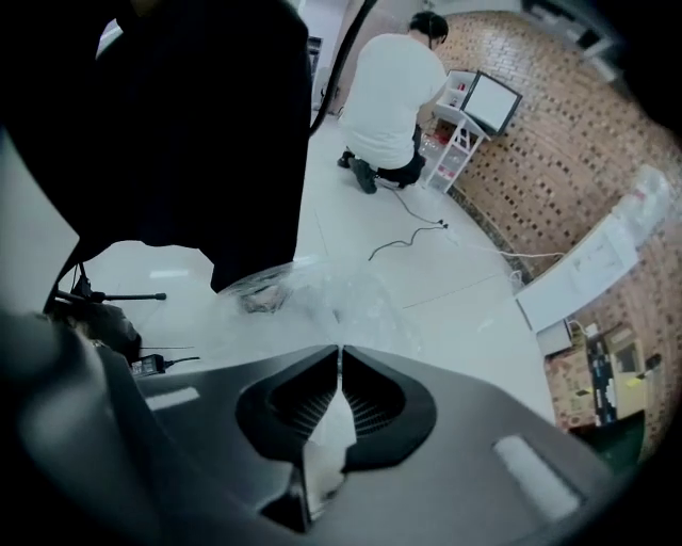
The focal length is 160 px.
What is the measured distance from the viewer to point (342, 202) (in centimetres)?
82.0

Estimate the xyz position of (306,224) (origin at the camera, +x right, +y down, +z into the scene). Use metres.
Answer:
(-0.147, -0.179, 0.648)

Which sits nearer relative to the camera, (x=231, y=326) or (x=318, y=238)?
(x=231, y=326)

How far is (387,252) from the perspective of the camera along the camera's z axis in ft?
2.208

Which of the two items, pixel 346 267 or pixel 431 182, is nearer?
pixel 346 267

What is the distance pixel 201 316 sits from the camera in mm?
353

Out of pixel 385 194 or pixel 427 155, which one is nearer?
pixel 385 194

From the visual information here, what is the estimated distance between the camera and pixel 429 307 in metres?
0.560

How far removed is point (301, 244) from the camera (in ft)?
1.903

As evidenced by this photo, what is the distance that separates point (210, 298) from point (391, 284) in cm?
59.6

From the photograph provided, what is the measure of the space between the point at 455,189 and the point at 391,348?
1.868 metres

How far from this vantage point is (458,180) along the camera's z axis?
4.603 feet

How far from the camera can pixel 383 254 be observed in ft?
2.160

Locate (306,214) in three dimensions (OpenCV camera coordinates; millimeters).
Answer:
(-157, -233, 685)

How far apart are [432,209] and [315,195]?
88.9 cm

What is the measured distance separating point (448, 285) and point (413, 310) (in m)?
0.273

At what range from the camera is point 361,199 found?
0.885m
